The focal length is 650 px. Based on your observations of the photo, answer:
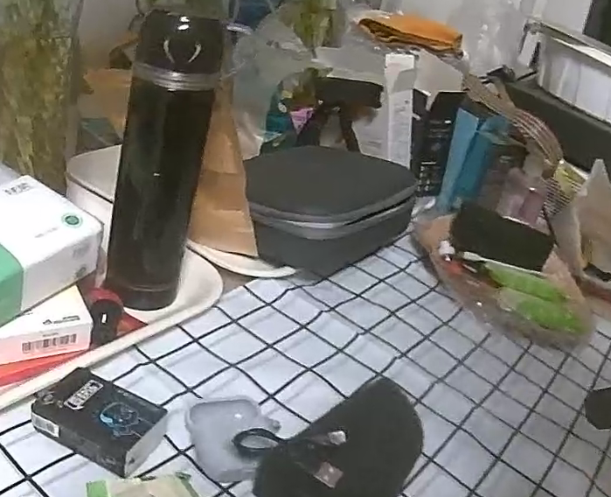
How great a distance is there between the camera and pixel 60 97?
520 millimetres

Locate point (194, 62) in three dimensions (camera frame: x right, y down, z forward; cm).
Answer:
(-7.4, -13.3, 44.4)

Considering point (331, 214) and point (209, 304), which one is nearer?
point (209, 304)

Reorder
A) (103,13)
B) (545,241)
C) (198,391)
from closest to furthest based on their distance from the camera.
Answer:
(198,391) < (545,241) < (103,13)

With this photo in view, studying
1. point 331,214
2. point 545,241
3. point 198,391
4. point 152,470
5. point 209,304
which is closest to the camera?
point 152,470

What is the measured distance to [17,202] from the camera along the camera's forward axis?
44.2 centimetres

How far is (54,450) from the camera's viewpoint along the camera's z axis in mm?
371

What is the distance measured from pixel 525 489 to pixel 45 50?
20.25 inches

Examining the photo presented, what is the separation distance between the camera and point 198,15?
1.457ft

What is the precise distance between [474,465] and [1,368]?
35.9cm

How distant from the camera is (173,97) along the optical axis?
45.3cm

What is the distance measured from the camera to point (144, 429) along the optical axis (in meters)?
0.374

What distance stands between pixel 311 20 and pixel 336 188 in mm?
337

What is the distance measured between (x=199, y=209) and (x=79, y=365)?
0.219m

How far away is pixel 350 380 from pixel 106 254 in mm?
227

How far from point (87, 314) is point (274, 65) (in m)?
0.478

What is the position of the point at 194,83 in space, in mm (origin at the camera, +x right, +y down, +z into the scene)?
(-76, -120, 453)

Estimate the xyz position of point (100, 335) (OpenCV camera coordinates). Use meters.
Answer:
(-0.151, 0.063, 0.460)

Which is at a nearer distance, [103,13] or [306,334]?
[306,334]

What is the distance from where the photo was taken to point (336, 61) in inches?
32.53

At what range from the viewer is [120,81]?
0.543m

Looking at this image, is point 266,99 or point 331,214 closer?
point 331,214

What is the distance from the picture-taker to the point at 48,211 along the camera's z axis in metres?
0.444
